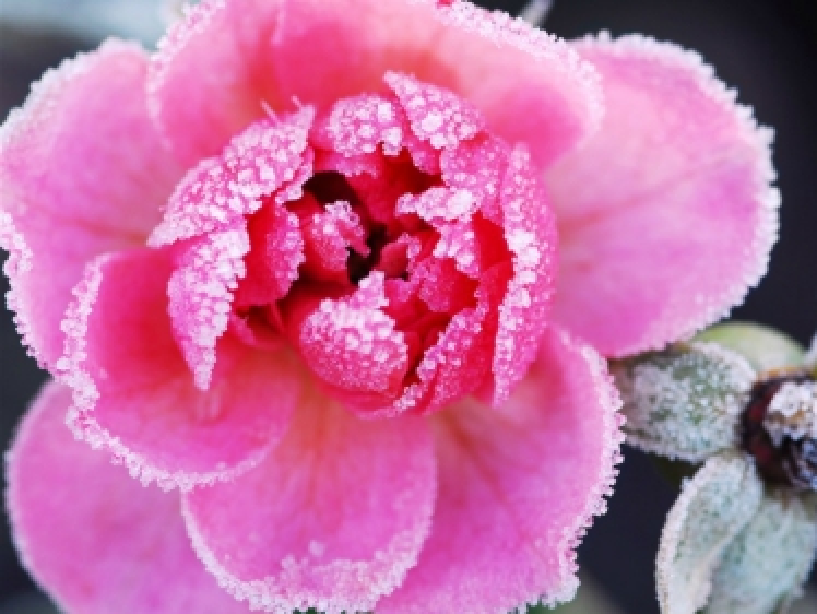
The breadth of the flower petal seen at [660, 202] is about 2.1 cm.
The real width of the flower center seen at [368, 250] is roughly 2.4 cm.
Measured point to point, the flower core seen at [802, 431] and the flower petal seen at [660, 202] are 1.9 cm apart.
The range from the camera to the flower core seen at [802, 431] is 12.6 cm.
